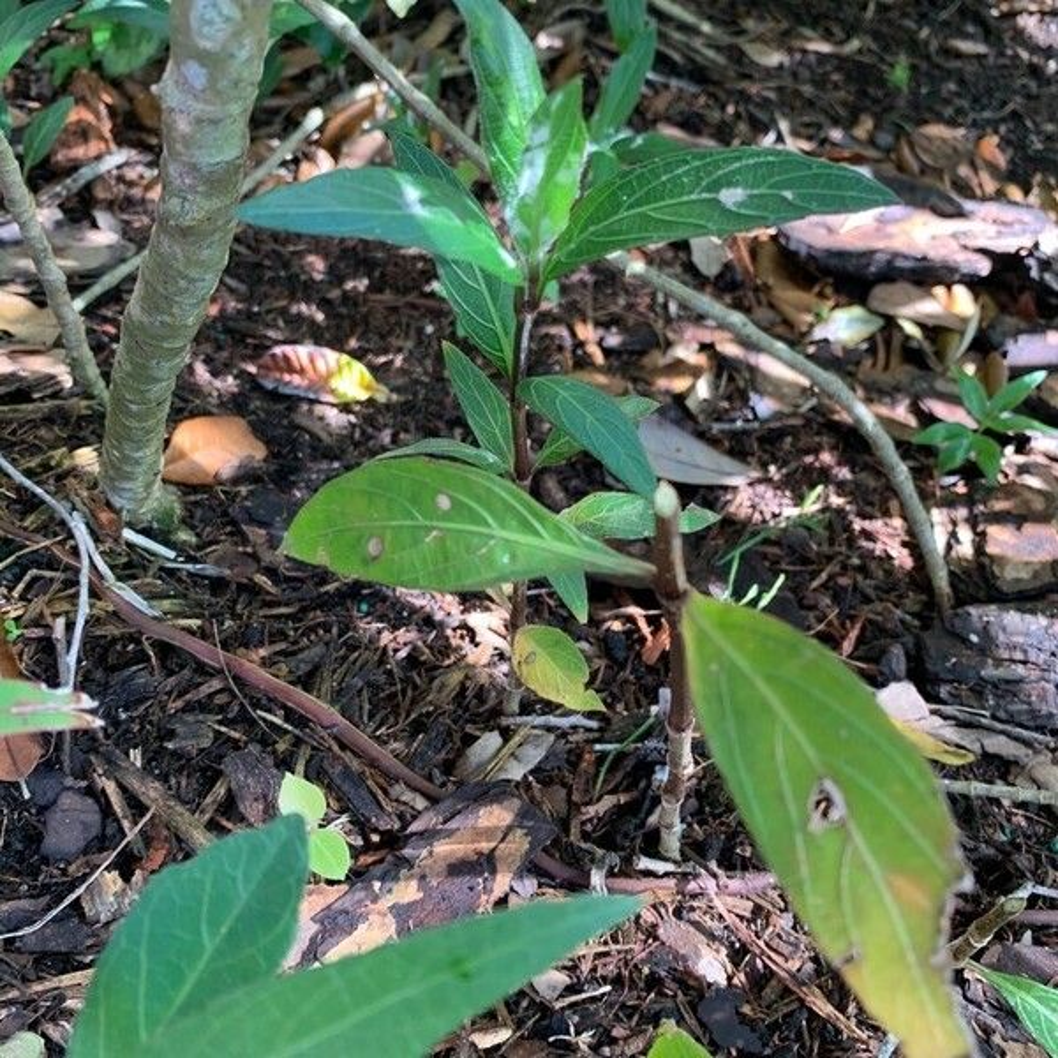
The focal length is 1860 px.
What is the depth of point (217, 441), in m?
0.793
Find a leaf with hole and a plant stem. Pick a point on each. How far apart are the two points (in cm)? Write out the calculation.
Leaf with hole: pixel (443, 531), depth ≈ 54.9 cm
Plant stem: pixel (676, 669), depth ≈ 59.0 cm
Difference across the image ≈ 8.4 cm
Depth difference = 59.0 - 54.9 = 4.1 cm
Distance = √(difference across the image² + depth difference²) = √(8.4² + 4.1²) = 9.3 cm
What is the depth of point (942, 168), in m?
1.034
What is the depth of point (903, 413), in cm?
88.5
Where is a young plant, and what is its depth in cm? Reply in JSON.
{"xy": [986, 422], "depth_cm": 84.9}
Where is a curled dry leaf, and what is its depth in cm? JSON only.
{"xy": [316, 374], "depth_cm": 83.3}
